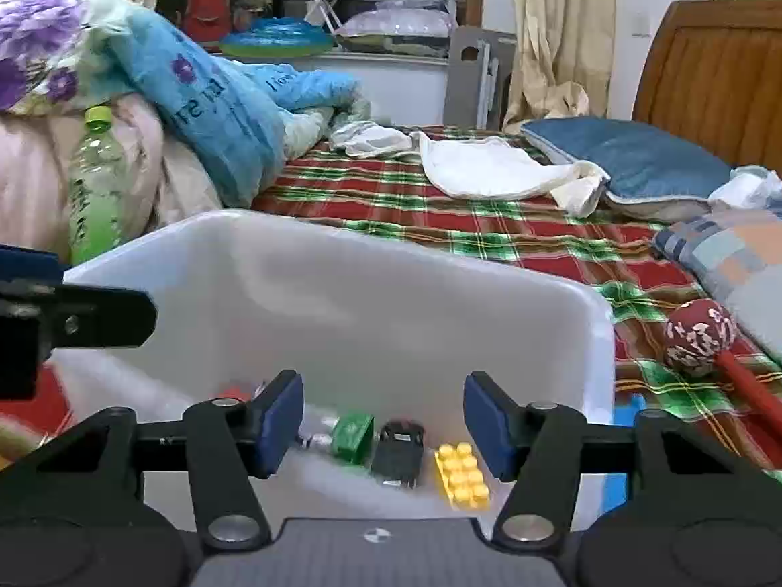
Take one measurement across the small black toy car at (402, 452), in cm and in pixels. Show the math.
Physical size ≈ 3.2 cm
Edge pixels: (372, 447), (423, 457)
Size in pixels = sqrt((423 - 372)^2 + (457 - 447)^2) = 52 px
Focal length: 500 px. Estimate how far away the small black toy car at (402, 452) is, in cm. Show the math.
Depth = focal length * physical size / size in pixels = 500 * 3.2 / 52 = 30.8 cm
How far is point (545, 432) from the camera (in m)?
0.08
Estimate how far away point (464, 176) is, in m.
0.94
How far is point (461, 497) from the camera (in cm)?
26.8
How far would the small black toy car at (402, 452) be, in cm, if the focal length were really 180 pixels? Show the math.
Depth = focal length * physical size / size in pixels = 180 * 3.2 / 52 = 11.1 cm
